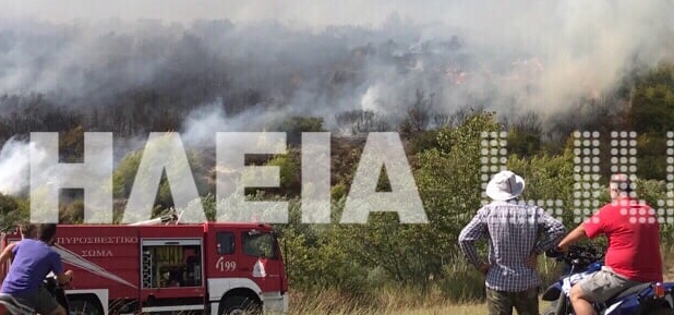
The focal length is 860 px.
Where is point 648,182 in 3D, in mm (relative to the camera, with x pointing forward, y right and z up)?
(38056, 14249, -1171)

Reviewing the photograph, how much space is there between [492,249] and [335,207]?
2926 cm

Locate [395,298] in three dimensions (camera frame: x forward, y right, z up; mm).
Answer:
(24940, 1704, -4069)

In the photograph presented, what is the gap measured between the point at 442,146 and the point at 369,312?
1062cm

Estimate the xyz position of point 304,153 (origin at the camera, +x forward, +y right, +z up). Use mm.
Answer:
(61185, -2164, 306)

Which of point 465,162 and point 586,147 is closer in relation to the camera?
point 465,162

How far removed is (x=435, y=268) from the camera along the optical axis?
1109 inches

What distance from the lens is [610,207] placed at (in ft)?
20.7

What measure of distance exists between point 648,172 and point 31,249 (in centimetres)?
3940

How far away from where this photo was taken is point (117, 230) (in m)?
19.1

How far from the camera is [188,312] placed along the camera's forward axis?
64.2ft

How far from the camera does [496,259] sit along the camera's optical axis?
6.22 metres

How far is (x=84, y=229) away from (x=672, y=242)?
2549 cm

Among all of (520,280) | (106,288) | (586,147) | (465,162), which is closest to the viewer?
(520,280)

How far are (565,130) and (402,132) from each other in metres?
15.0

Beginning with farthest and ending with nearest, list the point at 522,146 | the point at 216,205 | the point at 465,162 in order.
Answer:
1. the point at 522,146
2. the point at 216,205
3. the point at 465,162

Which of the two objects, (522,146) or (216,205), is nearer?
(216,205)

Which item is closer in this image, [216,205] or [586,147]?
[586,147]

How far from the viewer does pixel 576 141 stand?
37.5 metres

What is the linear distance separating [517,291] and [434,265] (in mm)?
22258

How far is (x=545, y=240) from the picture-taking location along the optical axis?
623cm

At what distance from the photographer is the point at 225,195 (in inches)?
2214

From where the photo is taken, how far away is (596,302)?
639 cm
